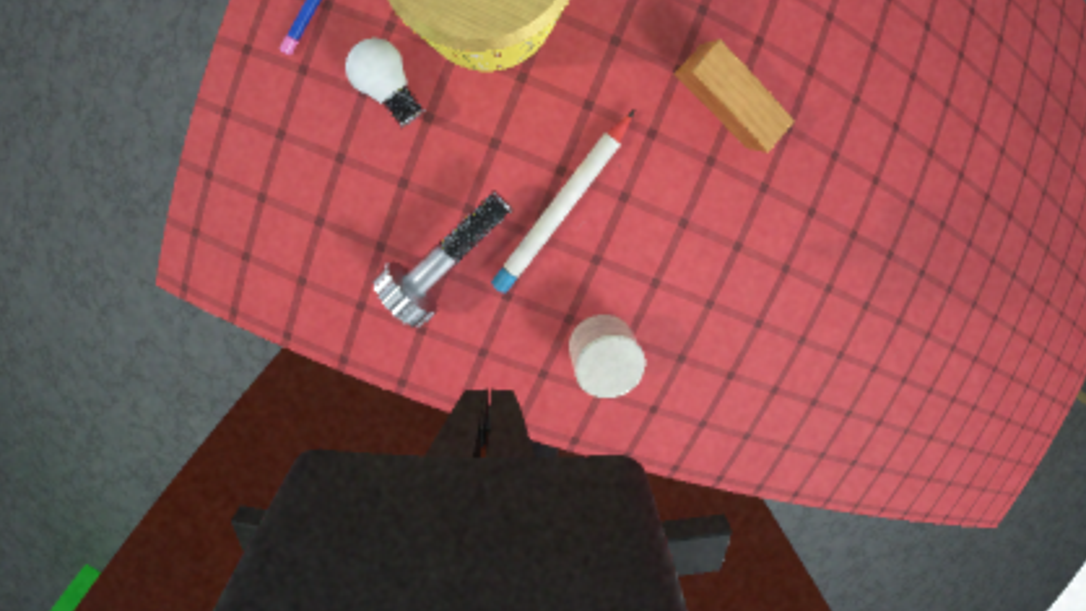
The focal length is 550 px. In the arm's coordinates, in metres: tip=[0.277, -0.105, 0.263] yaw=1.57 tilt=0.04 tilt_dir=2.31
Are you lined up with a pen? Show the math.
Pen: pixel (562, 206)
Spot straight below the gripper: (497, 247)
Gap right in the picture ≈ 0.036 m
Gap up in the picture ≈ 0.025 m
Picture right, in the arm's axes = (cos(yaw), sin(yaw)) = (cos(1.57), sin(1.57)) = (0.001, 1.000)
Picture up, in the arm's axes = (-sin(yaw), cos(yaw)) = (-1.000, 0.001)
Move = gap right · picture right + gap up · picture up = 0.036 · (0.001, 1.000) + 0.025 · (-1.000, 0.001) = (-0.025, 0.036) m
Goal = tip + move = (0.277, -0.105) + (-0.025, 0.036) = (0.252, -0.069) m
Length of the move = √((-0.025)² + 0.036²) = 0.044 m
Lined up (within 0.02 m)? 0.044 ≥ 0.02, so no
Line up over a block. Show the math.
Block: pixel (733, 97)
Spot straight below the gripper: (497, 247)
Gap right in the picture ≈ 0.125 m
Gap up in the picture ≈ 0.086 m
Picture right, in the arm's axes = (cos(yaw), sin(yaw)) = (cos(1.57), sin(1.57)) = (0.001, 1.000)
Picture up, in the arm's axes = (-sin(yaw), cos(yaw)) = (-1.000, 0.001)
Move = gap right · picture right + gap up · picture up = 0.125 · (0.001, 1.000) + 0.086 · (-1.000, 0.001) = (-0.086, 0.125) m
Goal = tip + move = (0.277, -0.105) + (-0.086, 0.125) = (0.191, 0.020) m
Length of the move = √((-0.086)² + 0.125²) = 0.152 m
Lined up before the move (within 0.02 m)? 0.152 ≥ 0.02, so no
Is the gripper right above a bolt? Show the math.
Bolt: pixel (414, 284)
Spot straight below the gripper: (497, 247)
Gap right in the picture ≈ -0.045 m
Gap up in the picture ≈ -0.013 m
Picture right, in the arm's axes = (cos(yaw), sin(yaw)) = (cos(1.57), sin(1.57)) = (0.001, 1.000)
Picture up, in the arm's axes = (-sin(yaw), cos(yaw)) = (-1.000, 0.001)
Move = gap right · picture right + gap up · picture up = -0.045 · (0.001, 1.000) + (-0.013) · (-1.000, 0.001) = (0.013, -0.045) m
Goal = tip + move = (0.277, -0.105) + (0.013, -0.045) = (0.290, -0.150) m
Length of the move = √(0.013² + (-0.045)²) = 0.047 m
Lined up (within 0.02 m)? 0.047 ≥ 0.02, so no
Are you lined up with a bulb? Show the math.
Bulb: pixel (383, 79)
Spot straight below the gripper: (497, 247)
Gap right in the picture ≈ -0.056 m
Gap up in the picture ≈ 0.096 m
Picture right, in the arm's axes = (cos(yaw), sin(yaw)) = (cos(1.57), sin(1.57)) = (0.001, 1.000)
Picture up, in the arm's axes = (-sin(yaw), cos(yaw)) = (-1.000, 0.001)
Move = gap right · picture right + gap up · picture up = -0.056 · (0.001, 1.000) + 0.096 · (-1.000, 0.001) = (-0.096, -0.056) m
Goal = tip + move = (0.277, -0.105) + (-0.096, -0.056) = (0.181, -0.161) m
Length of the move = √((-0.096)² + (-0.056)²) = 0.111 m
Lined up (within 0.02 m)? 0.111 ≥ 0.02, so no
